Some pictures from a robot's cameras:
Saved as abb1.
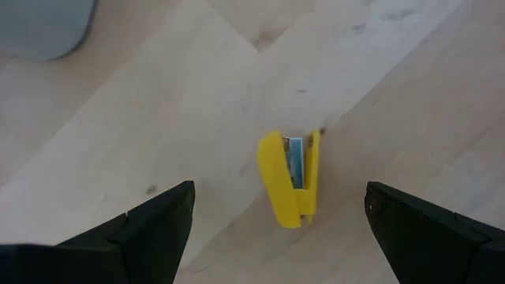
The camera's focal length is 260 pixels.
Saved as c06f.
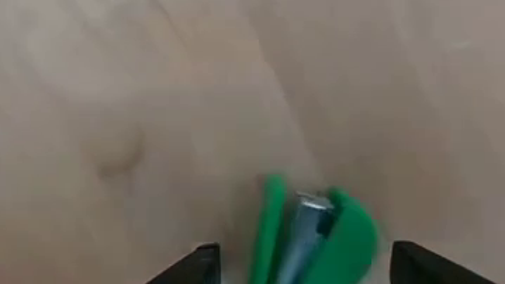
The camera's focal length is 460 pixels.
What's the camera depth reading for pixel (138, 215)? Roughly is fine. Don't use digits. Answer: eleven centimetres
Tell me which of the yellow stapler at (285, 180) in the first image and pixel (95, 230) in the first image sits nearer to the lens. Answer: pixel (95, 230) in the first image
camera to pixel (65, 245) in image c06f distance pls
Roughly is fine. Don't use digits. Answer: eleven centimetres
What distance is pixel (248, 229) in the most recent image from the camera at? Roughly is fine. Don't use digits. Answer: eleven centimetres
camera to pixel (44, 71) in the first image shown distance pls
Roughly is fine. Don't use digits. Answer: thirteen centimetres
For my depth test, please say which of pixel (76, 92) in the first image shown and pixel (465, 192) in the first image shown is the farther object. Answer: pixel (76, 92) in the first image shown
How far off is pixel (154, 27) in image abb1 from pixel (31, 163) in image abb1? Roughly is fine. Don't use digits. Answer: nine centimetres
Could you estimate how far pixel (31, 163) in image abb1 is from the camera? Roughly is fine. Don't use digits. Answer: thirteen centimetres
